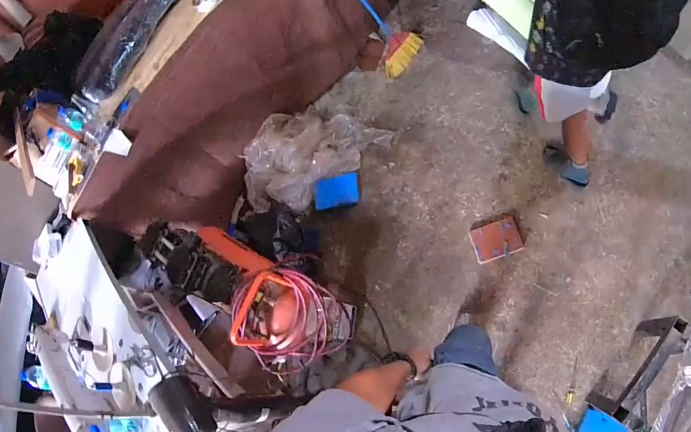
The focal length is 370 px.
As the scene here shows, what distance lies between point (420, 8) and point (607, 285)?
1.853m

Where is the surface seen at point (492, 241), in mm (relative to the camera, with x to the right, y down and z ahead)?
(588, 107, 1414)

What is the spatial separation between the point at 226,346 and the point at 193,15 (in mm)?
1477

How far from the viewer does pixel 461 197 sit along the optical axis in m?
1.553

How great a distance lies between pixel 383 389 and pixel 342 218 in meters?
1.192

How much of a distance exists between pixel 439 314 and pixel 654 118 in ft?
4.544

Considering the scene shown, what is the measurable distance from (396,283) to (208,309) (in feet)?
3.118

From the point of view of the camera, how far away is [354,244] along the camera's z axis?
1.627 meters

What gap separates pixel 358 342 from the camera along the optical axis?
1429 mm

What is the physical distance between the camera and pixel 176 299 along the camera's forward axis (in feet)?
5.680

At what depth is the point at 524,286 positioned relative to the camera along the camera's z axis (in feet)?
4.376

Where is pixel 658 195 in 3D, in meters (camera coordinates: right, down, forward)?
(1.358, -0.080, 1.203)

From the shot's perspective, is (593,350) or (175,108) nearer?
(593,350)

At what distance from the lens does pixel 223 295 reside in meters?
1.350

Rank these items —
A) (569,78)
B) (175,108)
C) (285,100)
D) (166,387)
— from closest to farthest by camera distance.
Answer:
1. (166,387)
2. (569,78)
3. (175,108)
4. (285,100)

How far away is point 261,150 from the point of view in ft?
5.954

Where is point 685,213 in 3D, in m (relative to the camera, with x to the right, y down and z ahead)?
(1.476, 0.005, 1.128)

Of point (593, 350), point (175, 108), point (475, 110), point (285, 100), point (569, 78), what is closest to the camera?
point (569, 78)

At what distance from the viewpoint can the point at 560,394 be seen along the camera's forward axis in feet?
3.729

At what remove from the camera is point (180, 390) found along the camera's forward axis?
0.685 meters

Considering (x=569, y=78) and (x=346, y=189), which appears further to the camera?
(x=346, y=189)

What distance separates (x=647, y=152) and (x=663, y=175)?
0.441 ft

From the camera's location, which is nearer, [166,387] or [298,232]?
[166,387]
